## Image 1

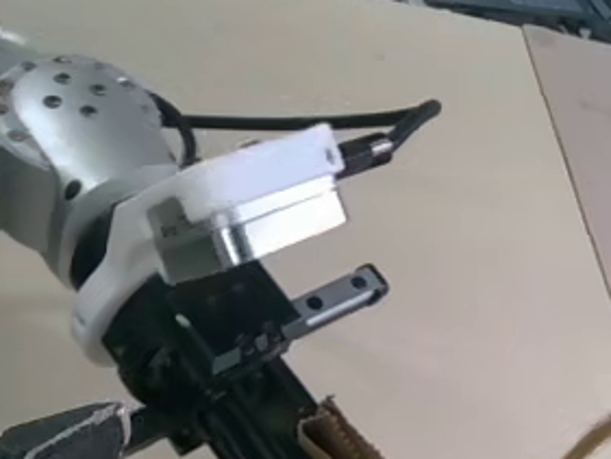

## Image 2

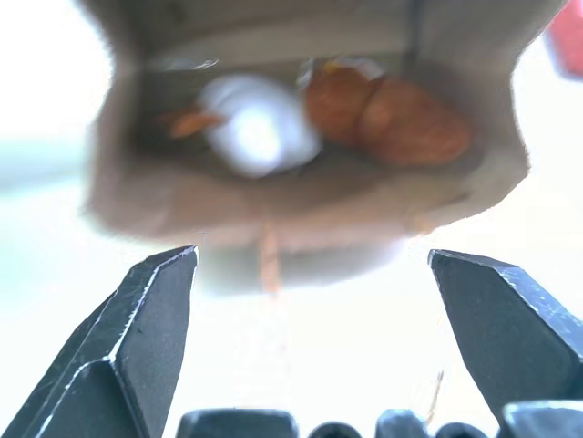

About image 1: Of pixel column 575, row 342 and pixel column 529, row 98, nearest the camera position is pixel column 575, row 342.
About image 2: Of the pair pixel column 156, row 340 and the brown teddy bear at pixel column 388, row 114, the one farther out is the brown teddy bear at pixel column 388, row 114.
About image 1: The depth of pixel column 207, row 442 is 24.9 centimeters.
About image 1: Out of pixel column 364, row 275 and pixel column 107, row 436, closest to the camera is pixel column 107, row 436.
